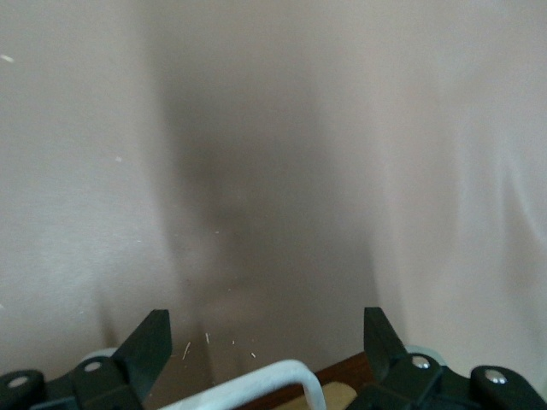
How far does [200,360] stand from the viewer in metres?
0.311

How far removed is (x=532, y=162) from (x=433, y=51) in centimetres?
20.6

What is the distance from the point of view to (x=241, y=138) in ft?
1.029

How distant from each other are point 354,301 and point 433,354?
0.433 feet

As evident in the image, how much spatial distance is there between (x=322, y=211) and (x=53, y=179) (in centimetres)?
24.3

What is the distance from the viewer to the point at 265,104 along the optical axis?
12.56 inches

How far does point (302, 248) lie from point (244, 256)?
0.061 meters

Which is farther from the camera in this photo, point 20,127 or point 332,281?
point 332,281

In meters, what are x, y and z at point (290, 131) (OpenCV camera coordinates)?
(0.014, -0.077, 0.328)

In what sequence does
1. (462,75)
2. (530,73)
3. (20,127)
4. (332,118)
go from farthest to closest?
(530,73) → (462,75) → (332,118) → (20,127)

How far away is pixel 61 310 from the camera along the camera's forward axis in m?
0.273

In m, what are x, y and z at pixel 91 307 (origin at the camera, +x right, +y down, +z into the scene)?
(-0.158, 0.085, 0.280)

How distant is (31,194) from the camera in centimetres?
26.3

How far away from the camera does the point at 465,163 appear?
39.8 cm

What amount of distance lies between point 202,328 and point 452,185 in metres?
0.324

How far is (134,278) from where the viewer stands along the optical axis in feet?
0.950

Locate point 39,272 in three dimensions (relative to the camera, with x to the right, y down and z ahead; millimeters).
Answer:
(-192, 52, 267)

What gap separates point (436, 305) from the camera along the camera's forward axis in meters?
0.395

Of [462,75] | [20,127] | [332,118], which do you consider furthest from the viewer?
[462,75]

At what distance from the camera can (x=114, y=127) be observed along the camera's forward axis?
0.916 ft

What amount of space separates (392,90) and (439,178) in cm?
11.6

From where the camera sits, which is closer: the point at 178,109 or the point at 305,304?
the point at 178,109
